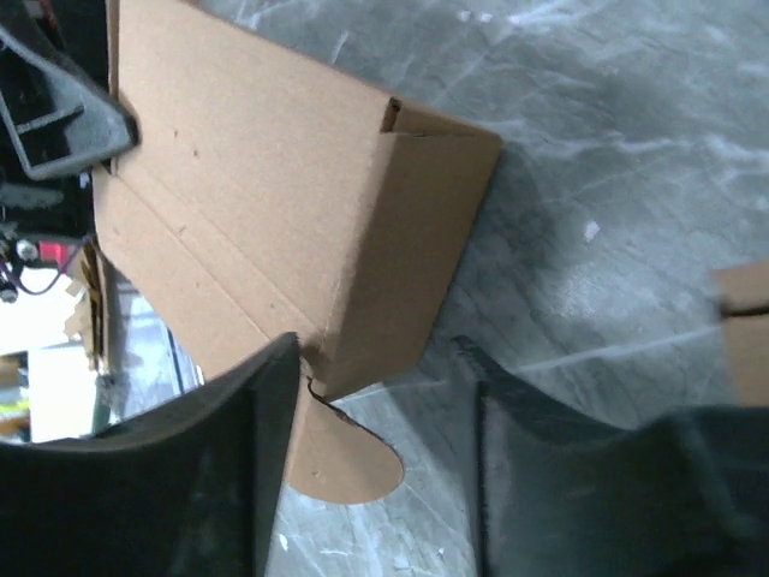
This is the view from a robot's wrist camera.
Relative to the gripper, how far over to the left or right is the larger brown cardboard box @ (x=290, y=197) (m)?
Left: 0.029 m

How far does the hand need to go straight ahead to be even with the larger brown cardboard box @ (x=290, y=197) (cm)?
3.0 cm

